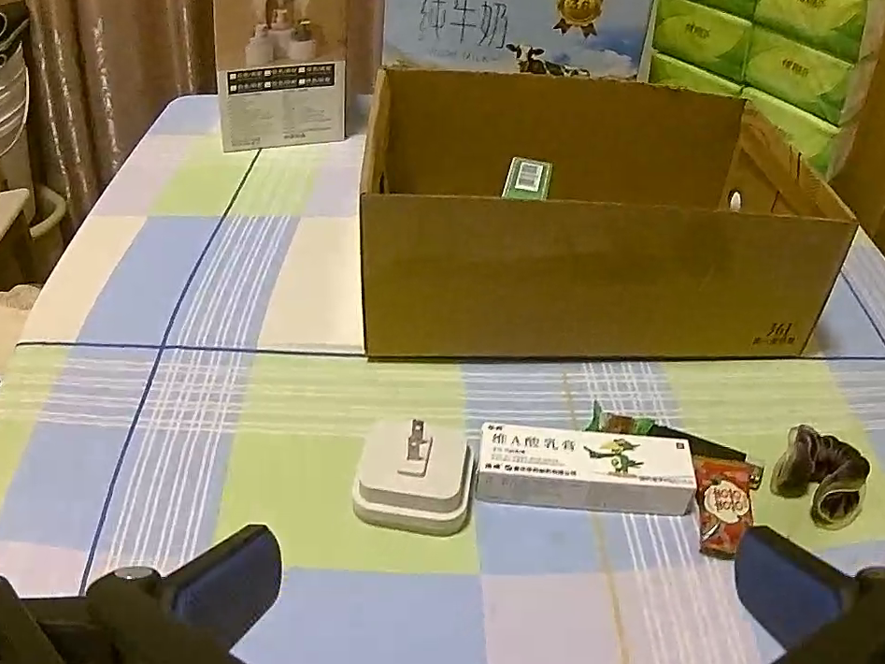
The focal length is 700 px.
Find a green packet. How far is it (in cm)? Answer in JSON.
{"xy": [615, 421], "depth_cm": 43.5}
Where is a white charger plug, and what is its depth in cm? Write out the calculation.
Location: (413, 481)
Endpoints: (357, 465), (470, 485)
Span in the image = sqrt((470 - 357)**2 + (485 - 465)**2) = 115 px
True span ~ 6.2 cm
Depth = focal length * true span / span in the image = 700 * 6.2 / 115 = 37.7 cm
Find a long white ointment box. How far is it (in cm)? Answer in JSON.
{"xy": [587, 468], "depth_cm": 38.8}
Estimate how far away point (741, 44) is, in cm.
71.5
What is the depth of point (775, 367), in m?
0.51
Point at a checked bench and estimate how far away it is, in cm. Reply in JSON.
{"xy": [88, 423], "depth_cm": 39.5}
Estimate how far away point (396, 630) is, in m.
0.33
